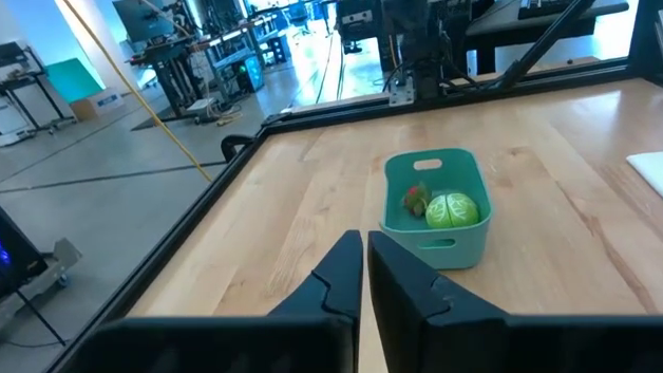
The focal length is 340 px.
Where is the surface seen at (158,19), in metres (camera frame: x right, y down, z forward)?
(-1.884, -1.821, 3.732)

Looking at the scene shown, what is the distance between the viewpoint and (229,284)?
1.266 ft

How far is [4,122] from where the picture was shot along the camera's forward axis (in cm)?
508.9

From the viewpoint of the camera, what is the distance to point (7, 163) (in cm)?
471.5

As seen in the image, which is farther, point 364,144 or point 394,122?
point 394,122

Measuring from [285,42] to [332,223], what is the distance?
5248mm

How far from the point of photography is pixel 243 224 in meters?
0.49

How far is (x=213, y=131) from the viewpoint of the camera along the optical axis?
3771 mm

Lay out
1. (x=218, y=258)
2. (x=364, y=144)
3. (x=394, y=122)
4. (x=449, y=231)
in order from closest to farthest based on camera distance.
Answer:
1. (x=449, y=231)
2. (x=218, y=258)
3. (x=364, y=144)
4. (x=394, y=122)

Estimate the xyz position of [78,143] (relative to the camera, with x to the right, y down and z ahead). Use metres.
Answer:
(-3.525, -0.603, 4.761)

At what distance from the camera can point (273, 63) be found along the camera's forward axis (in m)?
5.33

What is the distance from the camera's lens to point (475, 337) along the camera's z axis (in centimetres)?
4.3

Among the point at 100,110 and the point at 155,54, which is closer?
the point at 155,54

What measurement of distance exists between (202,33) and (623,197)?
471.5 cm

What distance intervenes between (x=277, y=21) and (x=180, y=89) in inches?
70.40

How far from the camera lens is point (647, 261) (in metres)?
0.28

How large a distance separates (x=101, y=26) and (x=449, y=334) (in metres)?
5.88
